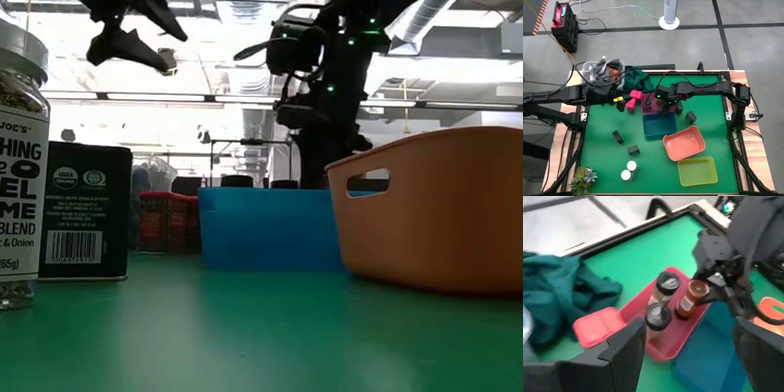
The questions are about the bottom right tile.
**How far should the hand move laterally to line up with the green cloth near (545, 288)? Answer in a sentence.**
In the left-right direction, the green cloth near (545, 288) is displaced from the claw by 0.229m to the left.

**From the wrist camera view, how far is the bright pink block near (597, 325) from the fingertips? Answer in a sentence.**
Measured at the fingertips, my distance to the bright pink block near (597, 325) is 0.203m.

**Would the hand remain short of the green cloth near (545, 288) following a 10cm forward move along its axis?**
yes

